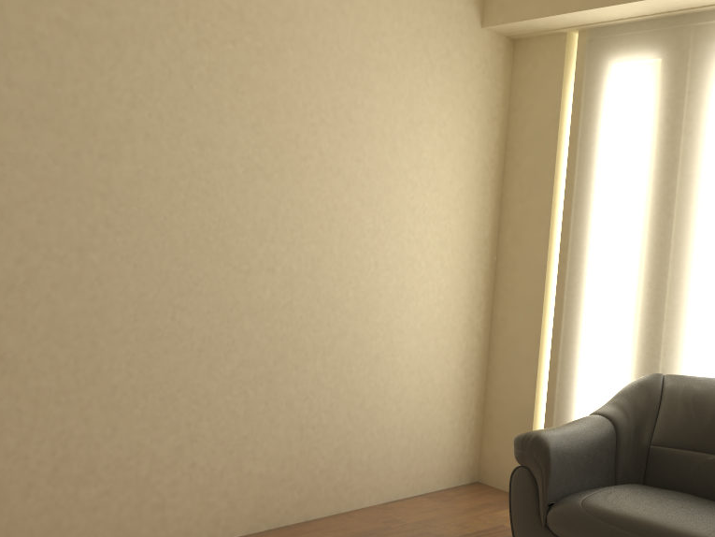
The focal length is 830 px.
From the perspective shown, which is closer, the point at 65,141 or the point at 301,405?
the point at 65,141

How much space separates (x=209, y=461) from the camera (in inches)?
143

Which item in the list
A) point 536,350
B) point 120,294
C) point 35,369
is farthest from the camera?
point 536,350

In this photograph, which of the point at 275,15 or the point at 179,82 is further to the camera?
the point at 275,15

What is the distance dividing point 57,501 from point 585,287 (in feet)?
9.26

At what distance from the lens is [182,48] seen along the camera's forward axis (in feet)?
11.0

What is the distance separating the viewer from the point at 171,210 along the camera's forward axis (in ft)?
11.1

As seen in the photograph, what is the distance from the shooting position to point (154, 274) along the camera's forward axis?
3.36 metres

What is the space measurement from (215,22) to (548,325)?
8.14ft

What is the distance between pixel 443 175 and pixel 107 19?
2.04 m

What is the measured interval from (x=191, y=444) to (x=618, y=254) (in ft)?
7.71

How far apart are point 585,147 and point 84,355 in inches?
110

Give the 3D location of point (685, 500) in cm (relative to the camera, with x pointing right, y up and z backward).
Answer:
(130, -92, -334)

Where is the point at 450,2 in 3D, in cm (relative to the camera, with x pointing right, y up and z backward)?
(50, 141, -445)

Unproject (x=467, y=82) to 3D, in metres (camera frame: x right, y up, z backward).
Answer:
(0.60, 1.02, -4.60)

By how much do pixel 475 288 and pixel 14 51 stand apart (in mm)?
2827

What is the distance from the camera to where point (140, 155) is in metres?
3.27

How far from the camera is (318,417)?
4043mm

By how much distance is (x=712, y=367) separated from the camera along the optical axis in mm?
3969

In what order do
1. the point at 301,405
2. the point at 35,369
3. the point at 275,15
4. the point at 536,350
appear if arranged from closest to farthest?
the point at 35,369 < the point at 275,15 < the point at 301,405 < the point at 536,350

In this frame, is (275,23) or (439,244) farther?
(439,244)

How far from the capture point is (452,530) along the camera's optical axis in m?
4.09

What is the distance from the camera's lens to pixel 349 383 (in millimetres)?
4167
